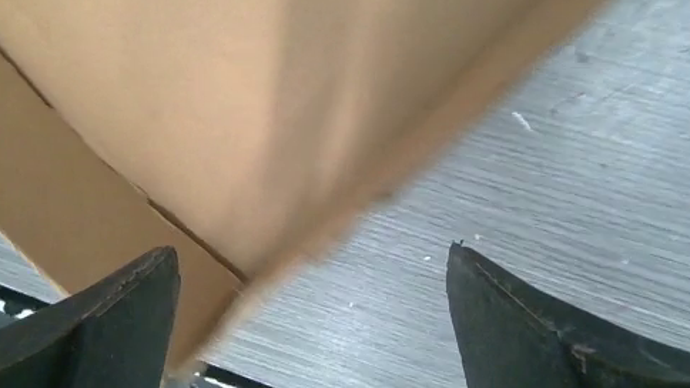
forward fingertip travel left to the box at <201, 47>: 4.2 inches
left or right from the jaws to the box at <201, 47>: Left
